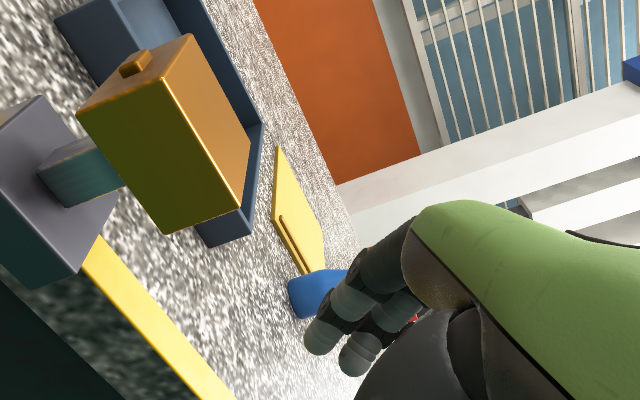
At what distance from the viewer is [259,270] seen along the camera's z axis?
0.56 meters

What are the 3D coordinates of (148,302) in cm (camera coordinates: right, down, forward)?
(-11.3, 6.8, 31.7)

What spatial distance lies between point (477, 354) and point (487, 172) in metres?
2.67

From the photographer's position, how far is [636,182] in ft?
9.02

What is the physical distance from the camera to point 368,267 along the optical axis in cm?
16.7

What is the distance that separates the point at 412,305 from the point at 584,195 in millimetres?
2999

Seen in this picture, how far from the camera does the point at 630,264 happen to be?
6.8cm

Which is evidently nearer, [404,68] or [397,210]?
[397,210]

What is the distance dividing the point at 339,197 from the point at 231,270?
1.01 m

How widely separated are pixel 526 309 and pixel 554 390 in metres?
0.01

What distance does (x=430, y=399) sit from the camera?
0.08m

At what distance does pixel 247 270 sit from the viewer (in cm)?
52.0

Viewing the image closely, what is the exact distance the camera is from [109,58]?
34.5 centimetres

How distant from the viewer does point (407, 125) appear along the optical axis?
3296 mm

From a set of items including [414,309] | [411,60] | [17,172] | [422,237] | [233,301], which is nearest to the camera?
[422,237]

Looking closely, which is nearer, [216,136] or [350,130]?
[216,136]

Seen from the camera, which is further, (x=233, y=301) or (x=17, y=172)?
(x=233, y=301)

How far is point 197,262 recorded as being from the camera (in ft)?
1.36

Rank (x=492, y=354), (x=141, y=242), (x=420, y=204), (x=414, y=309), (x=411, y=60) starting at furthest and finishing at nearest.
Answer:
(x=411, y=60) → (x=420, y=204) → (x=141, y=242) → (x=414, y=309) → (x=492, y=354)

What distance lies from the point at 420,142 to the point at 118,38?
3.16 m

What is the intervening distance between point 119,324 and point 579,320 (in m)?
0.29

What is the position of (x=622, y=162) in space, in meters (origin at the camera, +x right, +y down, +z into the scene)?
(1.815, -0.225, 2.882)

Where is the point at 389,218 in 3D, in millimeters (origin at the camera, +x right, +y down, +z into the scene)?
(395, 105, 2730)
